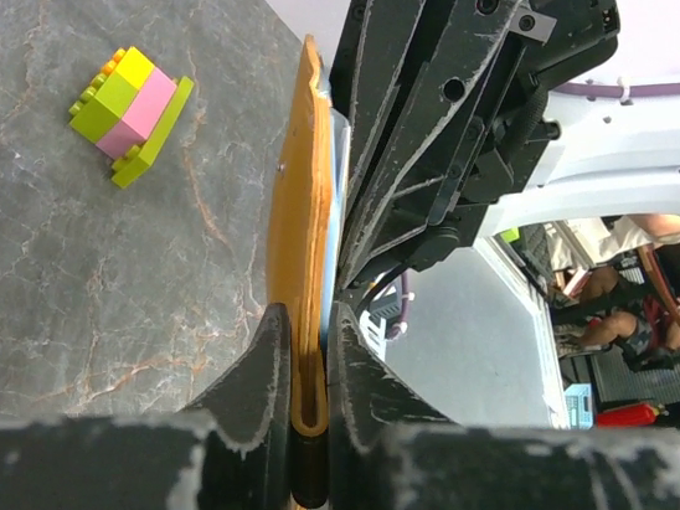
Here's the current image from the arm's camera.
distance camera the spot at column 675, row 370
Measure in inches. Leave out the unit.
148.0
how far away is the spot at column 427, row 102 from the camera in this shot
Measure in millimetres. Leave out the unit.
193
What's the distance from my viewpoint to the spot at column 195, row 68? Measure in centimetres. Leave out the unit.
44.3
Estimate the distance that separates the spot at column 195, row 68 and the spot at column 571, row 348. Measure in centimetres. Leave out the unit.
363.0
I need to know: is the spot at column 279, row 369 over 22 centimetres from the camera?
Nope.
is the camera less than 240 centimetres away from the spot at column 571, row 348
Nope.
